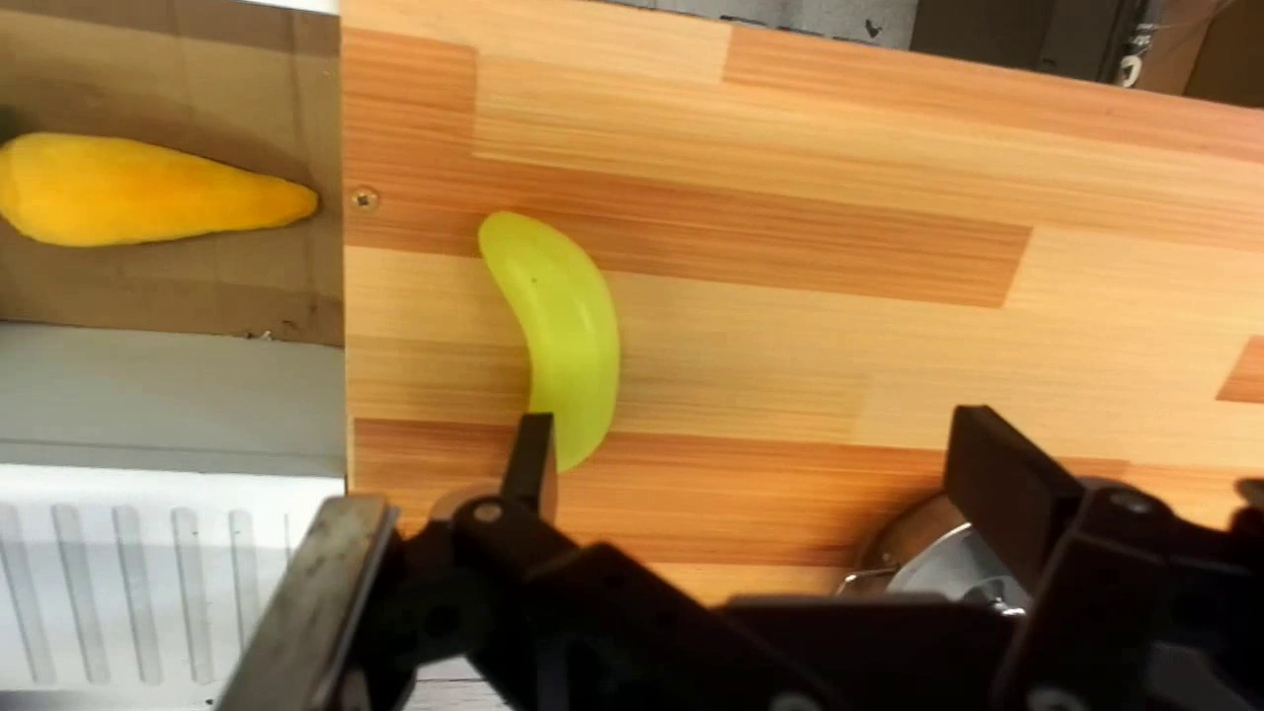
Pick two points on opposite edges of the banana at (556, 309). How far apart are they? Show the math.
Physical span ~ 7.7 cm
Endpoints: (529, 218), (597, 448)
Span in pixels = sqrt((597 - 529)**2 + (448 - 218)**2) = 240 px
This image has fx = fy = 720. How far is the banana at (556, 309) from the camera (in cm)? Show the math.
Distance from the camera = focal length * physical span / span in pixels = 720 * 7.7 / 240 = 23.1 cm
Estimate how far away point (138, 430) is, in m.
0.25
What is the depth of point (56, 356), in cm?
27.9
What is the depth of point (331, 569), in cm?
9.9
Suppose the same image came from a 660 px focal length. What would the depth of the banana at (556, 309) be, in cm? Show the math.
Distance from the camera = focal length * physical span / span in pixels = 660 * 7.7 / 240 = 21.2 cm
